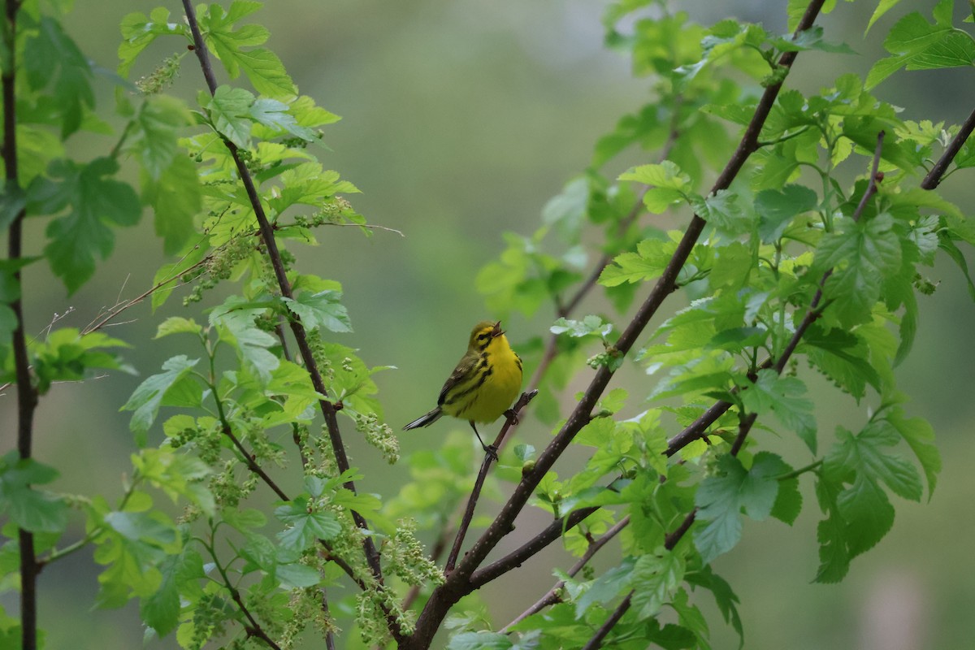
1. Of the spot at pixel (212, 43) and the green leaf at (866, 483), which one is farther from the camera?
spot at pixel (212, 43)
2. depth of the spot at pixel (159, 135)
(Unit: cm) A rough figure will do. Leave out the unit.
77
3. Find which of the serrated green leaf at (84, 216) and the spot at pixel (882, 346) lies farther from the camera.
spot at pixel (882, 346)
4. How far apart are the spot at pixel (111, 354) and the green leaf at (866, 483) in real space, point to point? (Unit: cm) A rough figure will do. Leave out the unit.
49
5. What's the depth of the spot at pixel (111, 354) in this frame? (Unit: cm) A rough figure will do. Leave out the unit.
79
